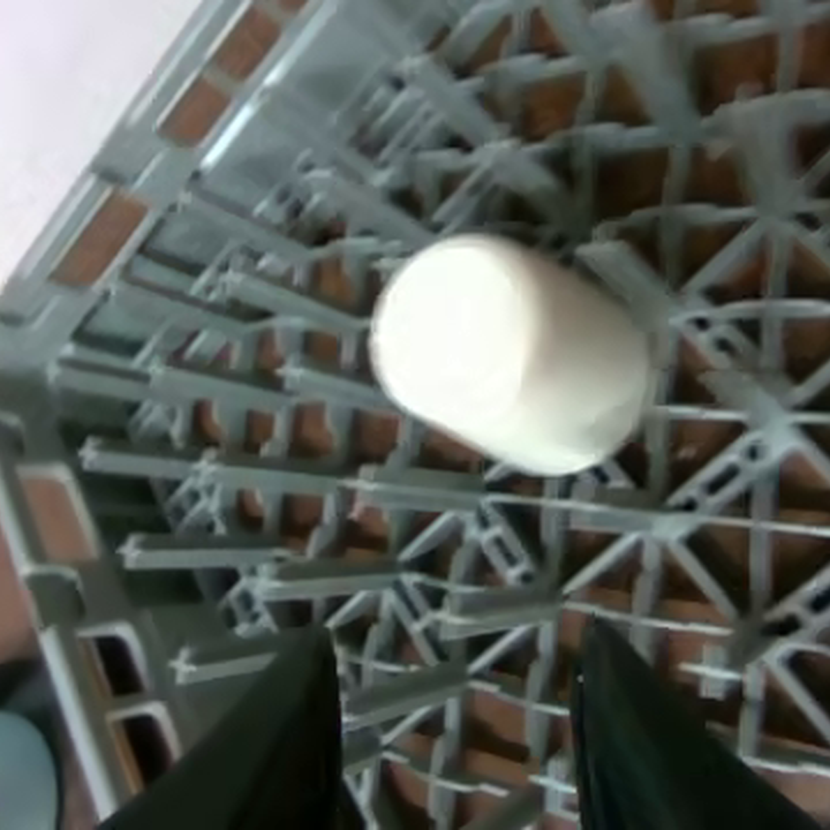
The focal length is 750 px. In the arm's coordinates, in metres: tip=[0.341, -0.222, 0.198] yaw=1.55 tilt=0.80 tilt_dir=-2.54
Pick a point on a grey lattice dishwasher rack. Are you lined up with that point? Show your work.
Grey lattice dishwasher rack: at (808, 192)
Where the gripper would land if lowered vertically: (731, 606)
Error right in the picture ≈ 0.036 m
Error up in the picture ≈ 0.145 m
Picture right, in the arm's axes = (cos(yaw), sin(yaw)) = (cos(1.55), sin(1.55)) = (0.021, 1.000)
Picture up, in the arm's axes = (-sin(yaw), cos(yaw)) = (-1.000, 0.021)
Move = error right · picture right + error up · picture up = 0.036 · (0.021, 1.000) + 0.145 · (-1.000, 0.021) = (-0.144, 0.039) m
Target = tip + move = (0.341, -0.222) + (-0.144, 0.039) = (0.197, -0.183) m
Distance to move = √((-0.144)² + 0.039²) = 0.149 m
Lined up (within 0.02 m)? 0.149 ≥ 0.02, so no
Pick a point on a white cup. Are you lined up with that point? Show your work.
White cup: at (510, 353)
Where the gripper would land if lowered vertically: (731, 606)
Error right in the picture ≈ -0.036 m
Error up in the picture ≈ 0.071 m
Picture right, in the arm's axes = (cos(yaw), sin(yaw)) = (cos(1.55), sin(1.55)) = (0.021, 1.000)
Picture up, in the arm's axes = (-sin(yaw), cos(yaw)) = (-1.000, 0.021)
Move = error right · picture right + error up · picture up = -0.036 · (0.021, 1.000) + 0.071 · (-1.000, 0.021) = (-0.072, -0.035) m
Target = tip + move = (0.341, -0.222) + (-0.072, -0.035) = (0.269, -0.257) m
Distance to move = √((-0.072)² + (-0.035)²) = 0.080 m
Lined up (within 0.02 m)? 0.080 ≥ 0.02, so no
